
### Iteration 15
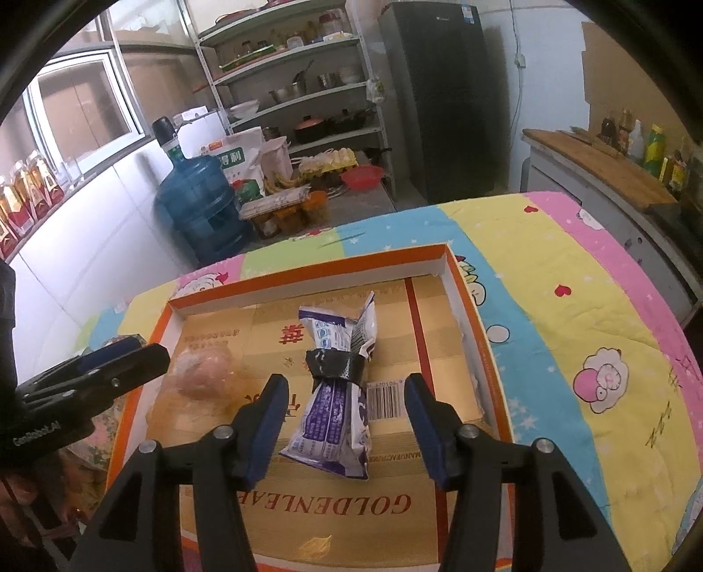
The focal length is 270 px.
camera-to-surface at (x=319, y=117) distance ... 65 inches

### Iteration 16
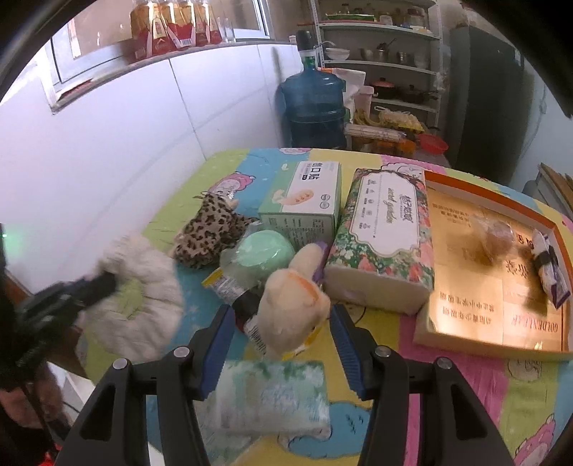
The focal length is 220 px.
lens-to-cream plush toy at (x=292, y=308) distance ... 5 inches
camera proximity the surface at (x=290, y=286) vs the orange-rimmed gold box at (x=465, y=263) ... the surface at (x=290, y=286)
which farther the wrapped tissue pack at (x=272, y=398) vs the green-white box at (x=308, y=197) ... the green-white box
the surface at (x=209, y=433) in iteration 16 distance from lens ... 4 inches
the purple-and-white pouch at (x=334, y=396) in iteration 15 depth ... 6 inches
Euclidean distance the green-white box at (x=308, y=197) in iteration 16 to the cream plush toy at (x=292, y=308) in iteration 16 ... 4 inches
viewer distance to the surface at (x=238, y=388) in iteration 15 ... 8 inches
